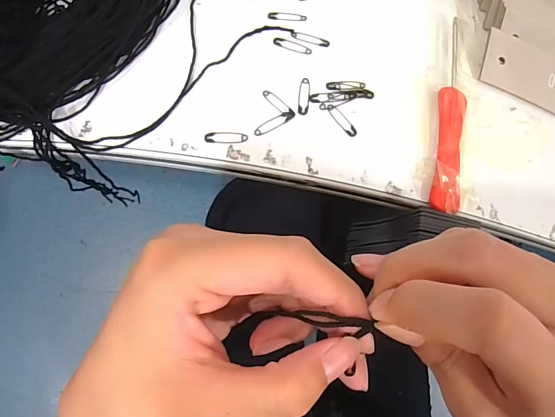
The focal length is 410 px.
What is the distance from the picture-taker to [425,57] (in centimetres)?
19.3

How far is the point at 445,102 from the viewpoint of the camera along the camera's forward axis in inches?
7.29

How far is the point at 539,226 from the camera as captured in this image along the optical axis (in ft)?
0.616

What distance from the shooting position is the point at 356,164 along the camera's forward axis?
0.600 ft

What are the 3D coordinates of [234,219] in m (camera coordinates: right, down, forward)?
(-0.054, 0.013, 0.504)

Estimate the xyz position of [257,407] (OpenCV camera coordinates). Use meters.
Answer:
(-0.007, 0.061, 0.115)

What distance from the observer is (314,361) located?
118 millimetres

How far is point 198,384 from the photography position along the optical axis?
0.388 feet

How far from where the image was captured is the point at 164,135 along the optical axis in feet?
0.582

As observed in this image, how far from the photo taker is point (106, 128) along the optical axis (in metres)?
0.175

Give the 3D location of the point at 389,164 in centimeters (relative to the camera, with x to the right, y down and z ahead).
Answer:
(5.1, -2.2, 18.4)

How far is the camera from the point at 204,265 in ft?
0.380

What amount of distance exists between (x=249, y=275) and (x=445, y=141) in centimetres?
12.1
